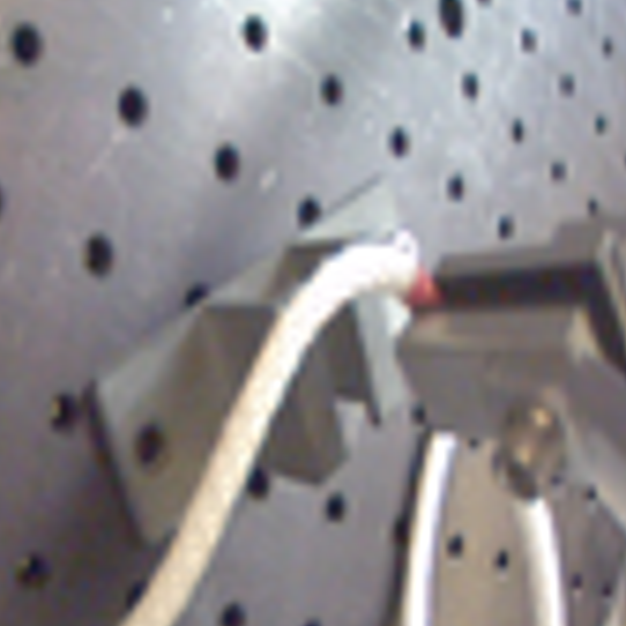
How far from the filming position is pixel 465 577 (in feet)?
0.723

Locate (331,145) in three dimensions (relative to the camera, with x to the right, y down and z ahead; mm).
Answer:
(5, -30, 185)

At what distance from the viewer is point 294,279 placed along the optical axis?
17.1 centimetres

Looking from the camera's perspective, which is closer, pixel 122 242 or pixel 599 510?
pixel 122 242

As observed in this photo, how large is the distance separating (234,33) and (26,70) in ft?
0.160

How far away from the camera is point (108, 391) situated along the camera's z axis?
14.6 centimetres

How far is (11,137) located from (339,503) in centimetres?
10.3

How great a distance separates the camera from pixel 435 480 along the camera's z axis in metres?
0.206

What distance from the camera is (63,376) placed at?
14.3cm

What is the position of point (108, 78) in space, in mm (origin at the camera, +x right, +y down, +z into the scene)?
(-40, -35, 148)

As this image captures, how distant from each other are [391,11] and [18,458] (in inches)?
4.92

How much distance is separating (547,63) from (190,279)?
144 millimetres

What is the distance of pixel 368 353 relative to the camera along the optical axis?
0.156 metres

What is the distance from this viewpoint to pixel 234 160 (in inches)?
6.75

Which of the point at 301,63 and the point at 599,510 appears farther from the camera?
the point at 599,510

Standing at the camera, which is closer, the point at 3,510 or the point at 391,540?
the point at 3,510

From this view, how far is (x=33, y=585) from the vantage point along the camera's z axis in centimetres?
14.6
